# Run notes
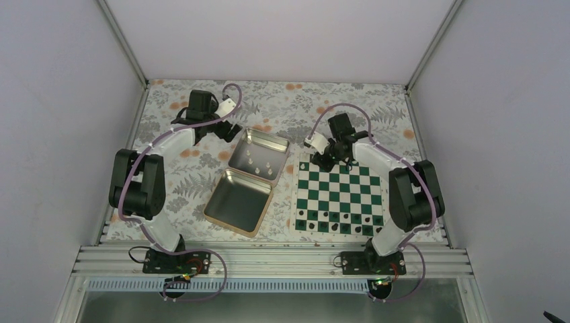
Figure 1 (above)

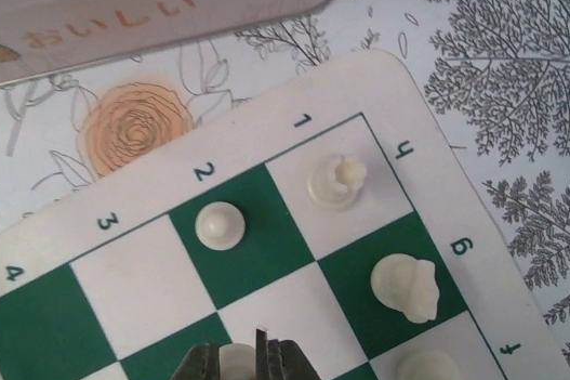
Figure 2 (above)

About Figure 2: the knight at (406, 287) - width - 1.7 cm.
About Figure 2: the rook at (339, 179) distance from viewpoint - 13.1 cm.
